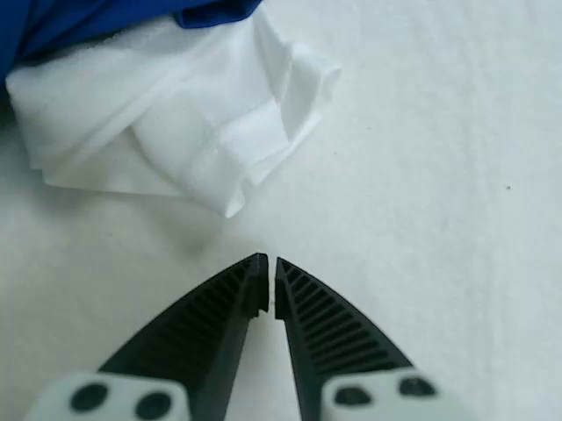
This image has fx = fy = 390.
1. Distance of the spot at (297, 116) from the lens?
6 inches
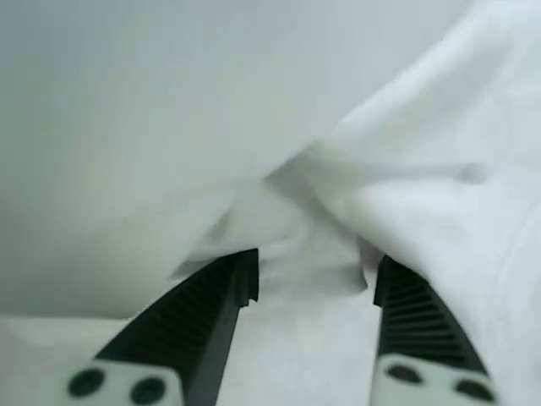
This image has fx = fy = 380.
2. Distance of the white shirt @ (406, 194) from the lens?
5 inches
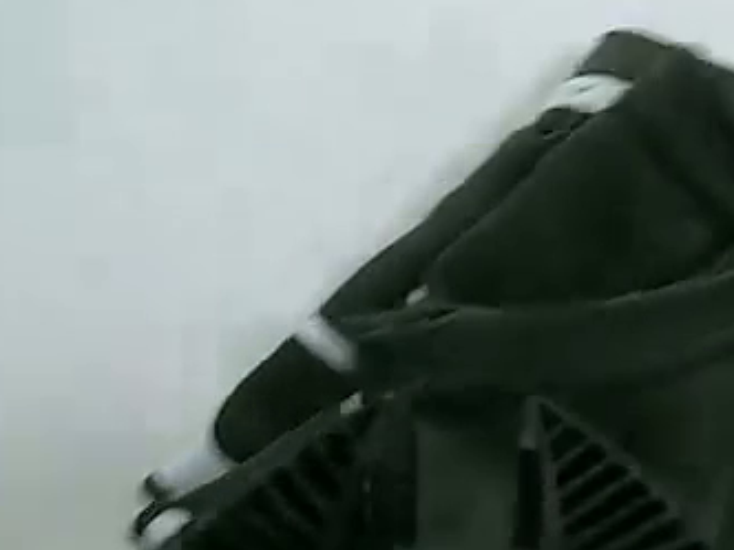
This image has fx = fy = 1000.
3. Distance of the spot at (149, 403) from the lens?
10 inches
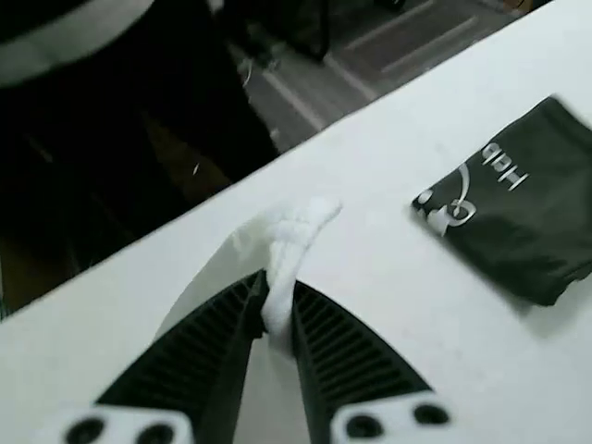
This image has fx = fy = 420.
4. Distance of the spot at (379, 220) from the lens?
17 inches
